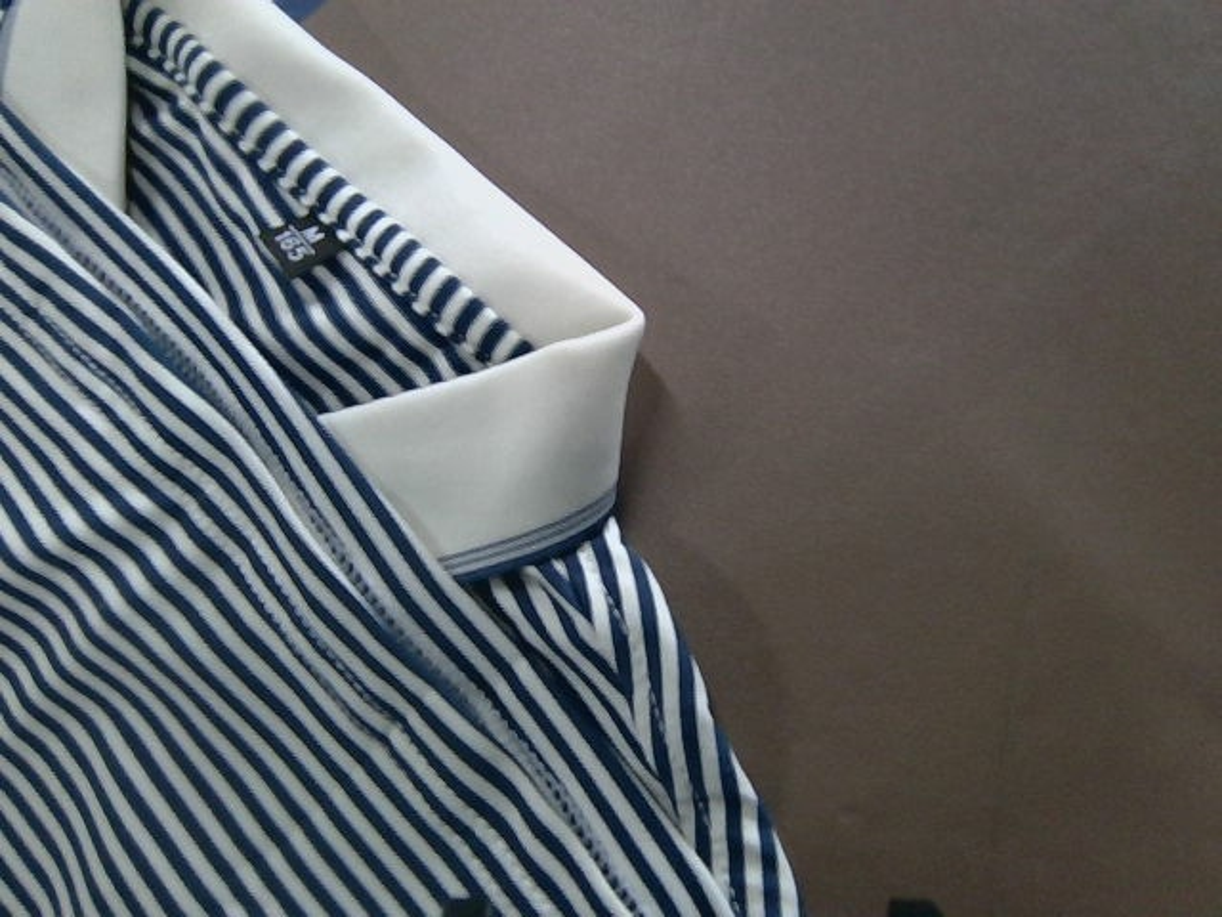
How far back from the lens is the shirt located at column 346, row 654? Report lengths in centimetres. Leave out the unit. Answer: 17.9
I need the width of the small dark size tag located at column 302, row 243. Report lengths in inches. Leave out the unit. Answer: 0.5
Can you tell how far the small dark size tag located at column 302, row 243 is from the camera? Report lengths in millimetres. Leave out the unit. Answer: 195
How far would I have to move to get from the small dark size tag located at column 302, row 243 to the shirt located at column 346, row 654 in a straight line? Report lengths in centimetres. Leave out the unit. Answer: 9.0
